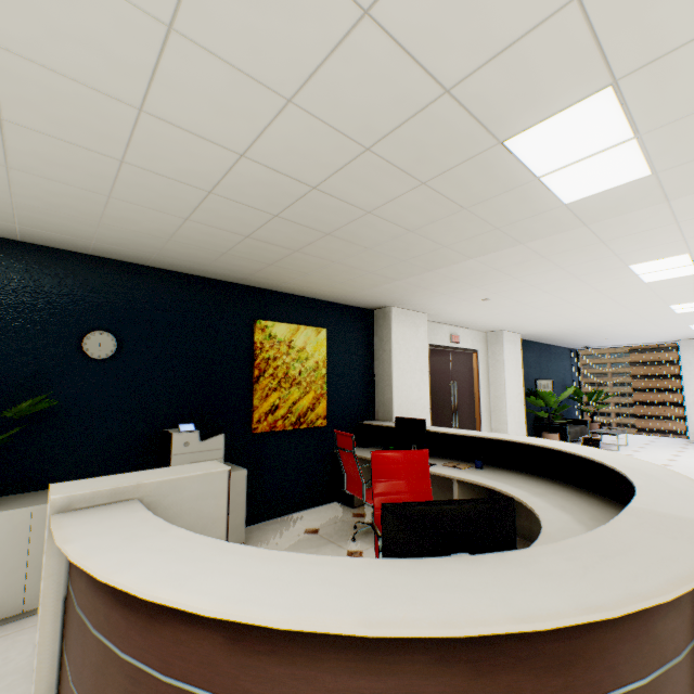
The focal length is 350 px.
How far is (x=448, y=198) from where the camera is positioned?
2.43m

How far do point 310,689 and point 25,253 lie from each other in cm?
397

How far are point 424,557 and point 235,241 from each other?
2.86 meters

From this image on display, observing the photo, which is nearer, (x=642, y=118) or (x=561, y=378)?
(x=642, y=118)

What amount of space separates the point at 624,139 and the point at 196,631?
2850 mm

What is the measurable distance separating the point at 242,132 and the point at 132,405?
117 inches

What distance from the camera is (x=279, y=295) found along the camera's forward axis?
4.82 m

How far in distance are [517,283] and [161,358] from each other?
4.39 meters

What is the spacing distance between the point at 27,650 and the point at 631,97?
464 centimetres

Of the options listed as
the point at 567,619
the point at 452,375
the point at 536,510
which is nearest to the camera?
the point at 567,619

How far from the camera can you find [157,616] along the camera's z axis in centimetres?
109

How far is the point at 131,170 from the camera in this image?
2.09 metres

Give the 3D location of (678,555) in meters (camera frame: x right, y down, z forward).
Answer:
(1.15, 0.72, 1.21)

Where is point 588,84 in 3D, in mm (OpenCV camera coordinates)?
(1044, -1138, 1502)

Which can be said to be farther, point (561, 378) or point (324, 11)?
point (561, 378)

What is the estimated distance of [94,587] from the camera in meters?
1.28

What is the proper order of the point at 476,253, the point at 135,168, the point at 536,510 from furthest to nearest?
the point at 476,253
the point at 536,510
the point at 135,168

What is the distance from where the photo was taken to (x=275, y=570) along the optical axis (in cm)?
112

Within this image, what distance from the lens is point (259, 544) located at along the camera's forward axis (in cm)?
375

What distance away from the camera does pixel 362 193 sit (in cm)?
236

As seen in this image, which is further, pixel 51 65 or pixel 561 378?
pixel 561 378

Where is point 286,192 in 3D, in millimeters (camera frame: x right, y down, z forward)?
(-405, -1041, 2338)

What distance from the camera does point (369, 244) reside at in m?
3.21
